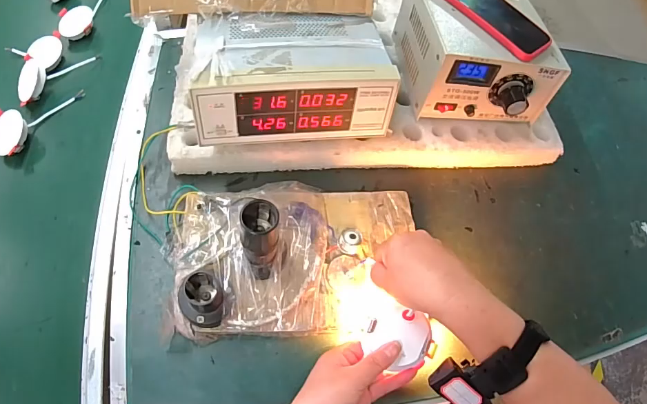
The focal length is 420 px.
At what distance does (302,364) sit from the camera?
43.0 centimetres

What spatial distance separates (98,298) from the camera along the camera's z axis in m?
0.442

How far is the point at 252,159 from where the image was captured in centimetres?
50.6

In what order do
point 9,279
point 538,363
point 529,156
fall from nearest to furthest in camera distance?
point 538,363
point 9,279
point 529,156

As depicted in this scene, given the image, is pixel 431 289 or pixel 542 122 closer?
pixel 431 289

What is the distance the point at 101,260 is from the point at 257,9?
0.355 m

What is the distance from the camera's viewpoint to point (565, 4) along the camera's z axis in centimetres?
216.6

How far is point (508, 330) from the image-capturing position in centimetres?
30.9

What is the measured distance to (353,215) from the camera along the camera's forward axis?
49.5 cm

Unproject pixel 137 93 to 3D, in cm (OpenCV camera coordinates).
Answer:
(-28.1, -16.3, 58.1)

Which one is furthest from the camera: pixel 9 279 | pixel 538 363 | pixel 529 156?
pixel 529 156

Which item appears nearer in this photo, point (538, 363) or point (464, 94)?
point (538, 363)

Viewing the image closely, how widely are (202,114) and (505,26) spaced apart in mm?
379

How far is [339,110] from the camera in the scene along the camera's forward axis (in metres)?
0.441

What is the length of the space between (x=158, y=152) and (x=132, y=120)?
0.079m

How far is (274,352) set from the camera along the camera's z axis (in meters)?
0.431

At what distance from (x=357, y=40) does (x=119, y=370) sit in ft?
1.471

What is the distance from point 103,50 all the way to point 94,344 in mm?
519

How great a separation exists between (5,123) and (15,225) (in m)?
0.167

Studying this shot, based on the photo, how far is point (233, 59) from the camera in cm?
40.7

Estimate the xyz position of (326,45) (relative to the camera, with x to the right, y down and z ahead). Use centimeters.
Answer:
(0.4, -16.8, 43.5)

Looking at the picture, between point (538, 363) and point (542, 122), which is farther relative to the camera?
point (542, 122)

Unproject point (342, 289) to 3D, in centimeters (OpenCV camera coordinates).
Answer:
(2.0, 9.4, 45.0)
